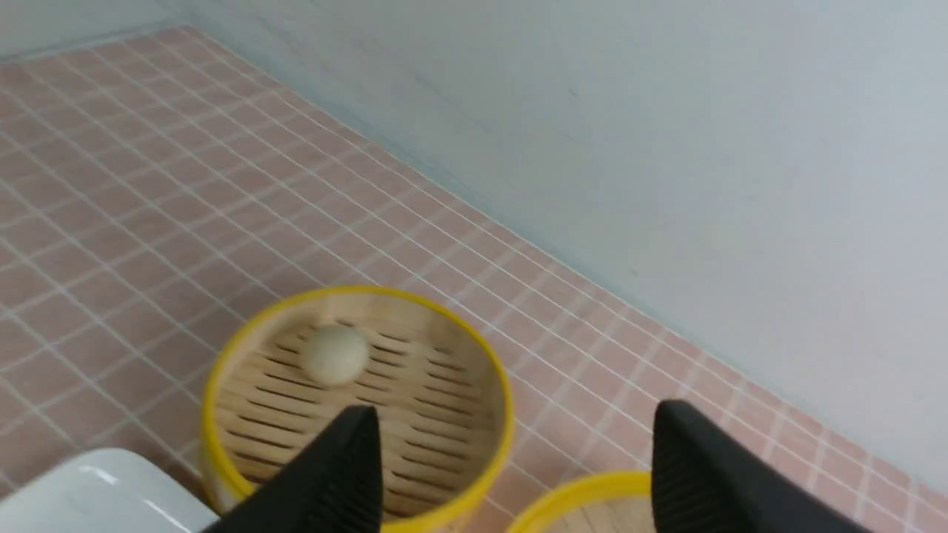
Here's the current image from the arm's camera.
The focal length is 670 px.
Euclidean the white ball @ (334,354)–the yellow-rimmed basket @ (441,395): 98 mm
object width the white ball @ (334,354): 53 mm
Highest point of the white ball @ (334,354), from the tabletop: 64 mm
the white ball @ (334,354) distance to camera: 523 mm
